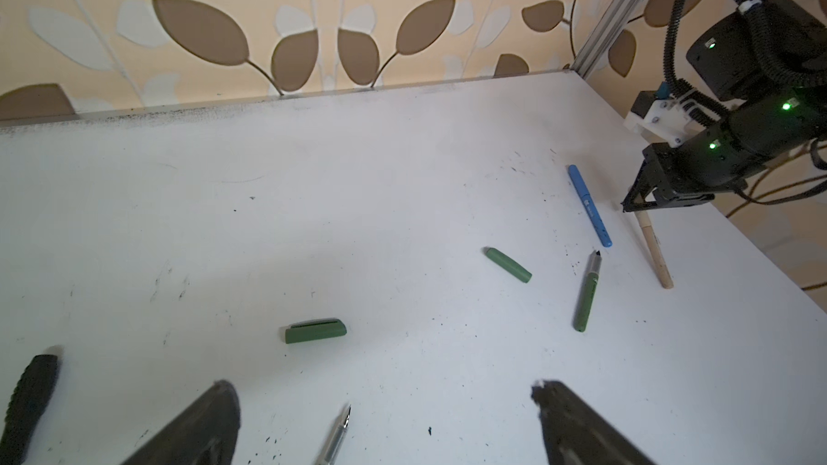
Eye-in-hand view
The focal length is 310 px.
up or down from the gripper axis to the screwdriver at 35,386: down
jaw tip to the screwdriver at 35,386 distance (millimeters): 323
